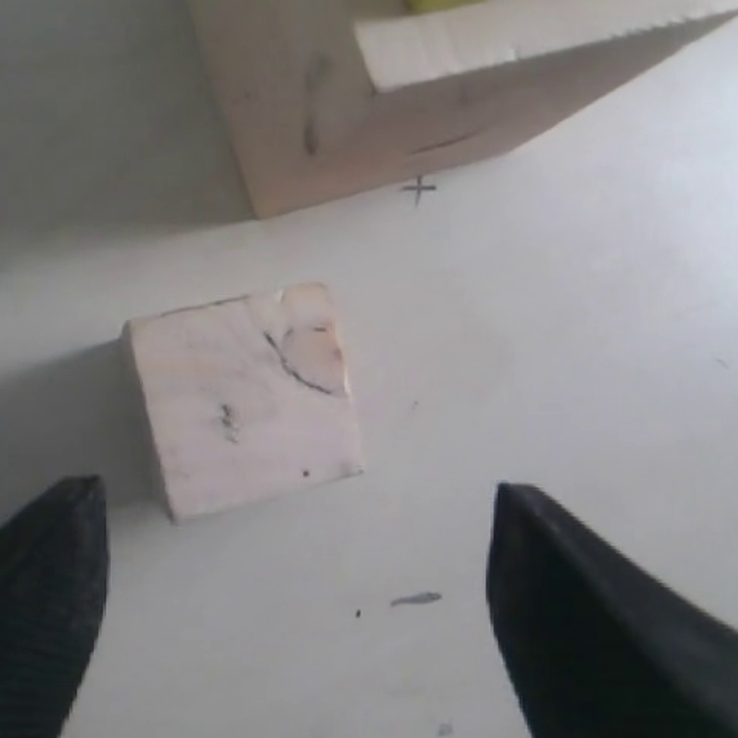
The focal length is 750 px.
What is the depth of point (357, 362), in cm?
19.2
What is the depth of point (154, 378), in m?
0.140
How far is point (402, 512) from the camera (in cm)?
19.1
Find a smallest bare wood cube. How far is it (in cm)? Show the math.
Location: (243, 377)
Opposite edges: (149, 421), (346, 377)
Size in the image = √((346 - 149)² + (421 - 377)²) = 202 px
Actual size ≈ 3.9 cm
Distance from the camera = focal length · actual size / size in the image = 750 · 3.9 / 202 = 14.5 cm
